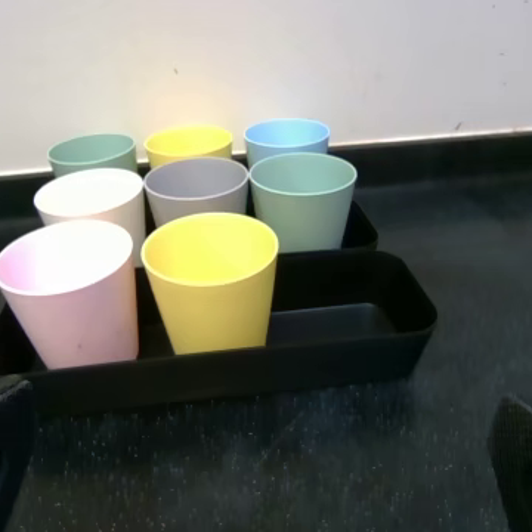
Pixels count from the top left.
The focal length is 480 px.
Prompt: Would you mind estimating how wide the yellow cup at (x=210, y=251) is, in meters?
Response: Edge to edge, the yellow cup at (x=210, y=251) spans 0.06 meters.

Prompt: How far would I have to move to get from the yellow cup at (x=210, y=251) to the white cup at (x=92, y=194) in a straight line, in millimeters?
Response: Straight-line distance, the yellow cup at (x=210, y=251) to the white cup at (x=92, y=194): 119 millimeters.

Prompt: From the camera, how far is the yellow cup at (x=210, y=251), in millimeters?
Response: Measured from the camera, the yellow cup at (x=210, y=251) is 296 millimeters away.

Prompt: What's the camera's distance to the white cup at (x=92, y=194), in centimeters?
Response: The white cup at (x=92, y=194) lies at roughly 36 centimeters from the camera.

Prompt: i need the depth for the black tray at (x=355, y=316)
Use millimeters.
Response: The black tray at (x=355, y=316) lies at roughly 335 millimeters from the camera.

